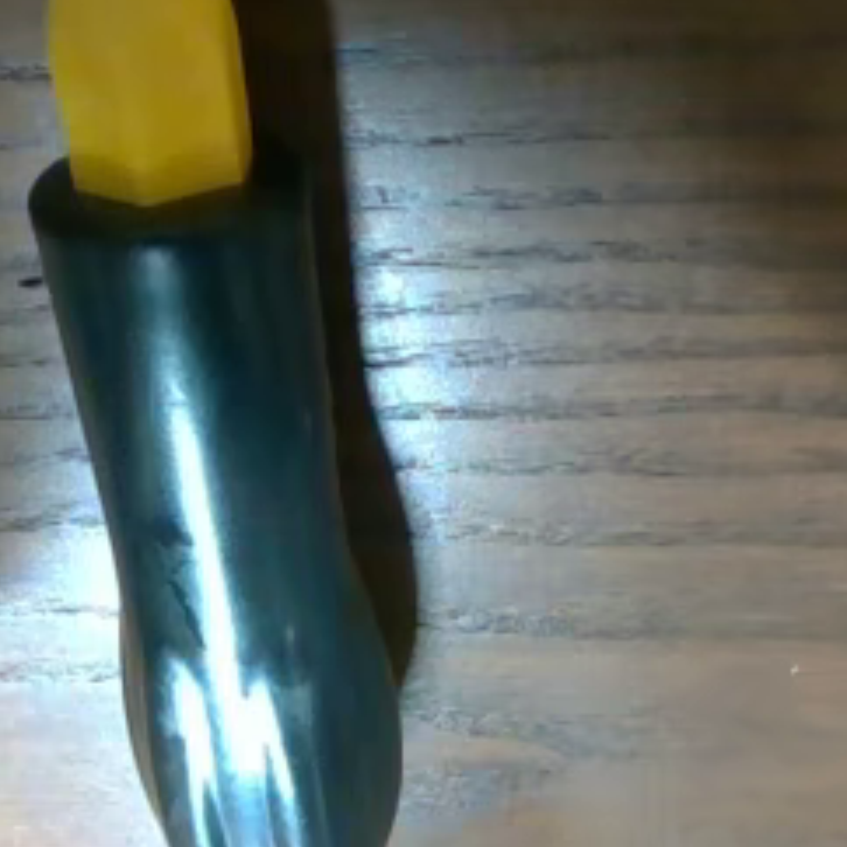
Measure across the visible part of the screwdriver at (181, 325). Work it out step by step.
True span: about 1.7 cm
Endpoints: (66, 348), (317, 299)
Apparent span = sqrt((317 - 66)^2 + (348 - 299)^2) = 256 px
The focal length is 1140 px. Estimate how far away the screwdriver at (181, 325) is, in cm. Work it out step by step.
Distance from the camera = focal length * true span / apparent span = 1140 * 1.7 / 256 = 7.6 cm
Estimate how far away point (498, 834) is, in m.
0.13
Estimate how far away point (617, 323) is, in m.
0.09
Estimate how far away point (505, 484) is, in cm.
10.0
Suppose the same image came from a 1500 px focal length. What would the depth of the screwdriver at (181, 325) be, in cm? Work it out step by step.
Distance from the camera = focal length * true span / apparent span = 1500 * 1.7 / 256 = 10.0 cm
